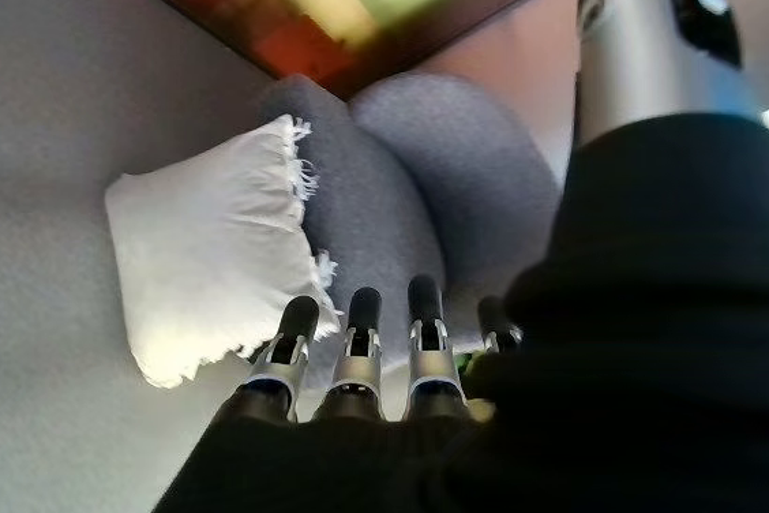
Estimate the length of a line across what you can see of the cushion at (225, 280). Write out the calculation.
Real size ≈ 34.7 cm
Opposite edges: (204, 154), (237, 350)
Size in pixels = √((237 - 204)² + (350 - 154)²) = 199 px
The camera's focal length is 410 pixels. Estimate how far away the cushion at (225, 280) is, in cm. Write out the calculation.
Depth = focal length · real size / size in pixels = 410 · 34.7 / 199 = 71.5 cm
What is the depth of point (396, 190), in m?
1.081
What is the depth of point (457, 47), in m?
1.643
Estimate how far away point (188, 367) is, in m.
0.750
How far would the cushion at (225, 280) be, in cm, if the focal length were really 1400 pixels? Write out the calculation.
Depth = focal length · real size / size in pixels = 1400 · 34.7 / 199 = 244.1 cm
